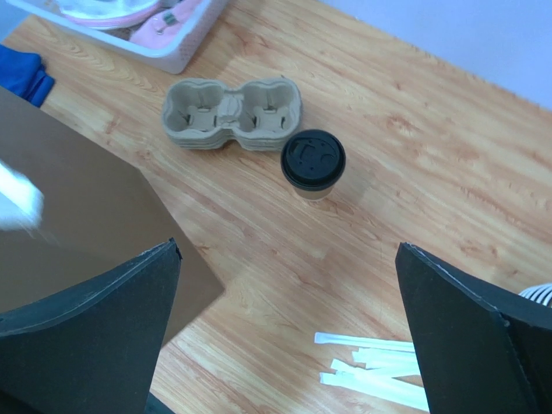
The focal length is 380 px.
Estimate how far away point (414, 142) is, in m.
0.61
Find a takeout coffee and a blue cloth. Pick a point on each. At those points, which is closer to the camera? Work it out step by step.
Takeout coffee: pixel (313, 163), depth ≈ 49.9 cm
Blue cloth: pixel (7, 70), depth ≈ 66.9 cm
Compare the depths: 49.9 < 66.9
Closer: takeout coffee
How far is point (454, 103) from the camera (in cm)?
62.8
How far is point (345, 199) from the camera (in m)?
0.59
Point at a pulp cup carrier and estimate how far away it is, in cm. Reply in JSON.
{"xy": [234, 114], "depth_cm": 55.8}
